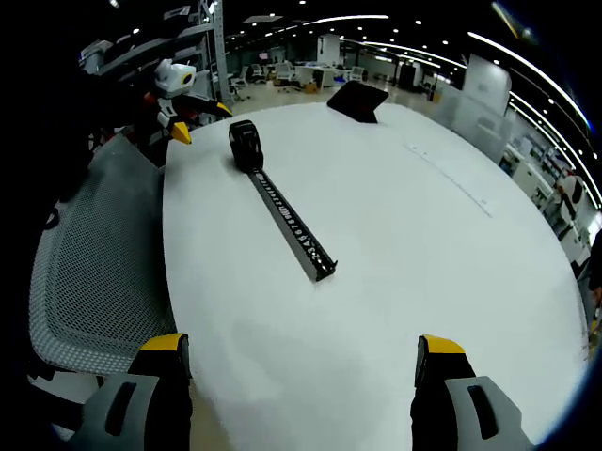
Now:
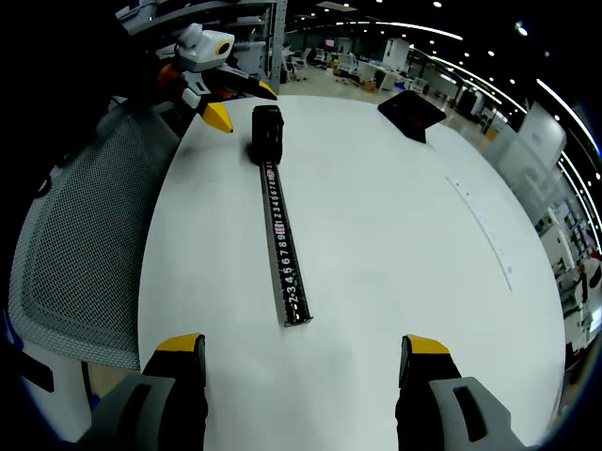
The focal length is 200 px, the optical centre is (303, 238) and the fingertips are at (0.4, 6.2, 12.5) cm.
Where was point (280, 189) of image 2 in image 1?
[273, 185]
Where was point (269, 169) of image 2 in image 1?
[257, 173]
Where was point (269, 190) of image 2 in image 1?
[265, 188]
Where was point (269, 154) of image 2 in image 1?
[252, 162]
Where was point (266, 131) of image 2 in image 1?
[248, 142]
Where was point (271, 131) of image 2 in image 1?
[251, 141]
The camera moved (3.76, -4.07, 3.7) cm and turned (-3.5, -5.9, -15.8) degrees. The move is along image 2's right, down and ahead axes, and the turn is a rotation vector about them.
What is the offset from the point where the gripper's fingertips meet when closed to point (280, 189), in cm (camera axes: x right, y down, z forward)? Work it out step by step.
Match in image 1: (273, 185)
Lens distortion: small
With the camera's turn undone = (273, 185) rotated by (3.5, 5.9, 15.8) degrees = (311, 169)
Disparity in x = 311 - 280 = 31 px
Pixels from centre = 311 - 303 = 8 px
Depth = (focal length * move right - pixels from centre * move ahead) / disparity = (200 * 3.76 - 8 * 3.7) / 31 = (752 - 29.6) / 31 = 722.4 / 31 = 23.3 cm
Right of the camera: about -2.7 cm
Down from the camera: about -5.9 cm
From the fingertips = (right, down, depth) - fingertips = (-2.7, -5.9, 23.3) - (0.4, 6.2, 12.5) = (-3.1, -12.1, 10.8) cm
Between the fingers? no
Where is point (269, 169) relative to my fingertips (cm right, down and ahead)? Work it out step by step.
Match in image 1: (257, 173)
Lens distortion: small
With the camera's turn undone = (257, 173) rotated by (3.5, 5.9, 15.8) degrees = (298, 153)
Disparity in x = 298 - 269 = 29 px
Pixels from centre = 298 - 303 = -5 px
Depth = (focal length * move right - pixels from centre * move ahead) / disparity = (200 * 3.76 - (-5) * 3.7) / 29 = (752 - (-18.5)) / 29 = 770.5 / 29 = 26.6 cm
Right of the camera: about -4.8 cm
Down from the camera: about -9.7 cm
From the fingertips = (right, down, depth) - fingertips = (-4.8, -9.7, 26.6) - (0.4, 6.2, 12.5) = (-5.2, -15.9, 14.1) cm
Between the fingers? no
